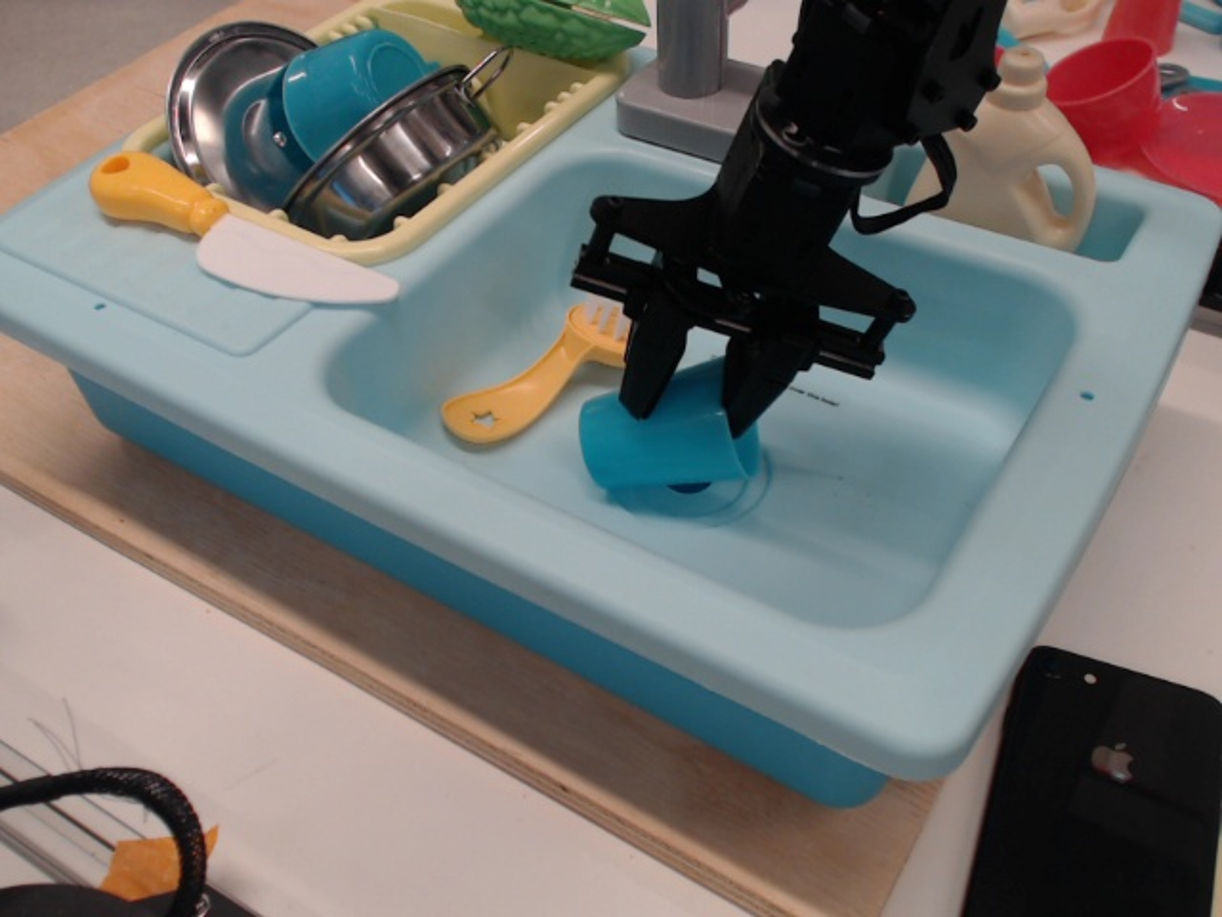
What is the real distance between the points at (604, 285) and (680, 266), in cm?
2.4
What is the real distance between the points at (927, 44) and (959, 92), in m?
0.028
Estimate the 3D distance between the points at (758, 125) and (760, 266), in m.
0.043
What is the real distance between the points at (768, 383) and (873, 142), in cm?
8.4
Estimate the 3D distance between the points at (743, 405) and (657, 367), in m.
0.031
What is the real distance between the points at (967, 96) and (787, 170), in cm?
4.9
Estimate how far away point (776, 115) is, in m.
0.307
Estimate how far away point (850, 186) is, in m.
0.304
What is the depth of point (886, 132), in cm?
30.5
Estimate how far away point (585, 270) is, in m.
0.347
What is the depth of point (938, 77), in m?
0.283
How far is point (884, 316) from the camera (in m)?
0.354
